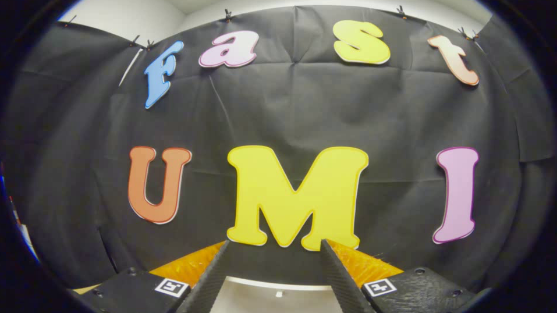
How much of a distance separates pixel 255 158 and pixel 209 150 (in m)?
0.146

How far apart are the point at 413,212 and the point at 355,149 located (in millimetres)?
244

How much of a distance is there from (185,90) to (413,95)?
73.9 centimetres

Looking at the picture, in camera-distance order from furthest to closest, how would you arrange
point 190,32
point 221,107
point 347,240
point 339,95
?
1. point 190,32
2. point 221,107
3. point 339,95
4. point 347,240

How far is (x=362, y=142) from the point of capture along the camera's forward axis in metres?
0.421

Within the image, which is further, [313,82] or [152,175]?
[152,175]

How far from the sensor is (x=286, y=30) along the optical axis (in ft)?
1.709

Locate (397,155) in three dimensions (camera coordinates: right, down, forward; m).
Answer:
(0.298, -0.005, 0.395)

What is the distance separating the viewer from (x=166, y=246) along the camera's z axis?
1.569ft

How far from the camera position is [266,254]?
0.430 meters

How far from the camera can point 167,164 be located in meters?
0.527

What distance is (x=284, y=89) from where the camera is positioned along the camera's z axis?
0.484 meters

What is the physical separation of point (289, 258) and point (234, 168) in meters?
0.311

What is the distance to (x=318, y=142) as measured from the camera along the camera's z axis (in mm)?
443

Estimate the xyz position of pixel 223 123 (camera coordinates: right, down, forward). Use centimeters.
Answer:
(-15.6, -10.7, 50.5)

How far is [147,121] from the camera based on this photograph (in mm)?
584

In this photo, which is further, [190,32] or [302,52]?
[190,32]
